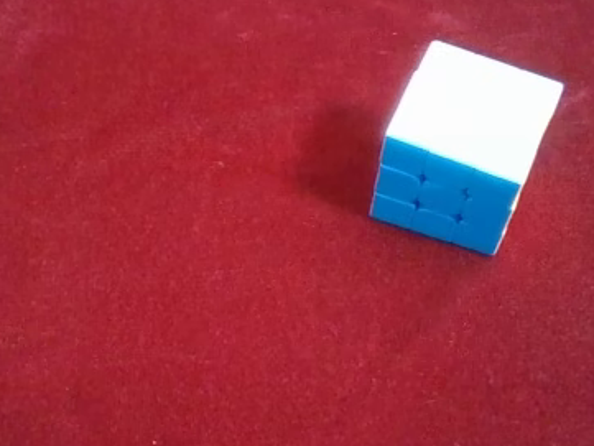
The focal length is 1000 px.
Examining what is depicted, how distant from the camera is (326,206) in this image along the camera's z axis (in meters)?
0.440

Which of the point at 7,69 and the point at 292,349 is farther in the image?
the point at 7,69

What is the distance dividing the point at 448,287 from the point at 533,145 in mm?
68

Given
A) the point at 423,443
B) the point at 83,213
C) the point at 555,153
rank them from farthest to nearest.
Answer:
the point at 555,153
the point at 83,213
the point at 423,443

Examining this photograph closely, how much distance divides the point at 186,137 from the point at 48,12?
0.342 ft

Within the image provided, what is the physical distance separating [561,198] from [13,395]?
24.9 centimetres

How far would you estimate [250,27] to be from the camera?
49.7 cm

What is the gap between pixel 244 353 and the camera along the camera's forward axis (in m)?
0.396

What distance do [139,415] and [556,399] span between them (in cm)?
16.1

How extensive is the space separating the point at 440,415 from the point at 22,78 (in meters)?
0.245

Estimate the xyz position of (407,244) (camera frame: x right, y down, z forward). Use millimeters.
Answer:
(47, 9, 432)

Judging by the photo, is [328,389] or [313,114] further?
[313,114]

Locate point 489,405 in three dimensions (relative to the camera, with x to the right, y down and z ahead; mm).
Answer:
(74, 70, 394)

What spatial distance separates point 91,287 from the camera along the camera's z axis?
40.7cm

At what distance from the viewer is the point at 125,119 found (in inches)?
18.03

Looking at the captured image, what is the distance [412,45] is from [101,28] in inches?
5.99

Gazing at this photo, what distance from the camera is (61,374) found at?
384 millimetres

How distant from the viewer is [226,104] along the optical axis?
0.468m

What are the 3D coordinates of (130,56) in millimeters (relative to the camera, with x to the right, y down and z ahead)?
(-80, -80, 480)

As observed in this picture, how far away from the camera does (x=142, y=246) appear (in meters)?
0.421

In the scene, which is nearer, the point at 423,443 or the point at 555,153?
the point at 423,443

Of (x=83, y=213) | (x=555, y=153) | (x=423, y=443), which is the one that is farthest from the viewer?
(x=555, y=153)

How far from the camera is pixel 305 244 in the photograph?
0.428m
